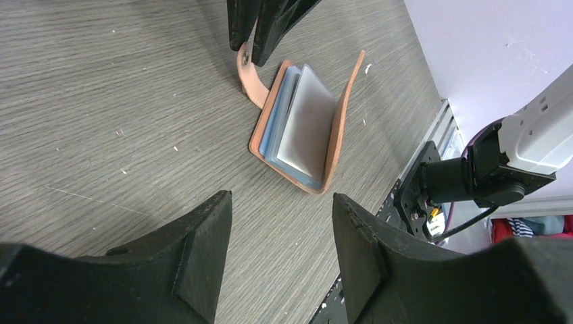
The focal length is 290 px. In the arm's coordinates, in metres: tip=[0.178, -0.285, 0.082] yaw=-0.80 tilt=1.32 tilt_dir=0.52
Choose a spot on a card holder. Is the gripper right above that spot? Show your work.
Card holder: at (263, 97)
Where the gripper would land: (212, 215)
Gap right in the picture ≈ 0.036 m
Gap up in the picture ≈ 0.104 m
Picture right, in the arm's axes = (cos(yaw), sin(yaw)) = (cos(-0.80), sin(-0.80)) = (0.697, -0.717)
Picture up, in the arm's axes = (-sin(yaw), cos(yaw)) = (0.717, 0.697)
Move = gap right · picture right + gap up · picture up = 0.036 · (0.697, -0.717) + 0.104 · (0.717, 0.697) = (0.100, 0.047) m
Target = tip + move = (0.178, -0.285) + (0.100, 0.047) = (0.278, -0.238) m
Length of the move = √(0.100² + 0.047²) = 0.110 m
Lined up (within 0.02 m)? 0.110 ≥ 0.02, so no
